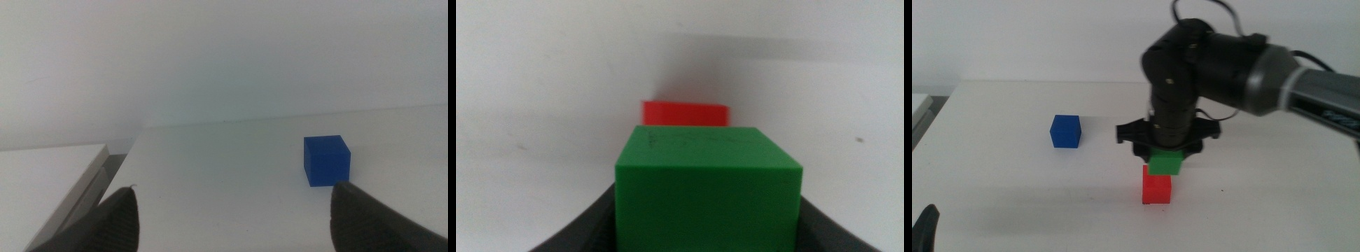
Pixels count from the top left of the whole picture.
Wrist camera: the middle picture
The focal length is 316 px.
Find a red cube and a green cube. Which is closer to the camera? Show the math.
Red cube: pixel (685, 114), depth ≈ 20.7 cm
Green cube: pixel (709, 192), depth ≈ 8.9 cm
Comparison: 8.9 < 20.7
Answer: green cube
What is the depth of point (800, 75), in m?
0.226
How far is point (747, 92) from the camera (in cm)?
22.7
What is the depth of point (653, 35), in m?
0.222
